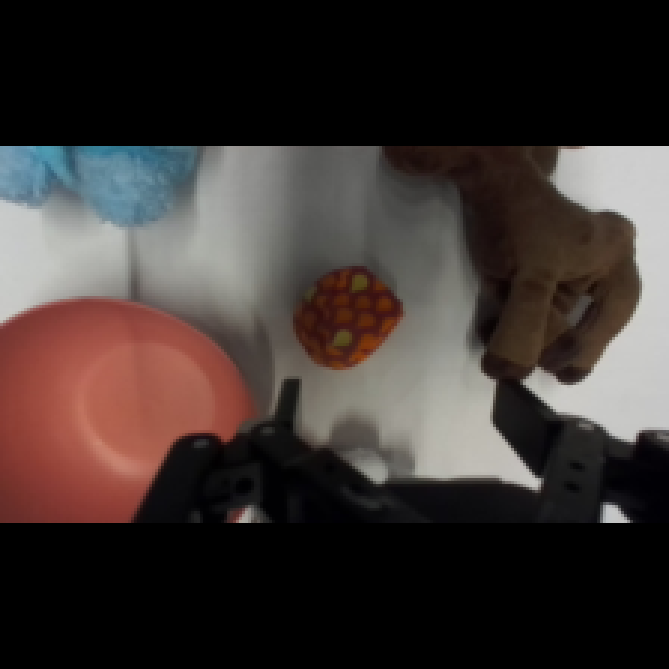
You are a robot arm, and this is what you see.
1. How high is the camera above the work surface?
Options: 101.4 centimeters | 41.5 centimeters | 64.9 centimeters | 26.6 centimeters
26.6 centimeters
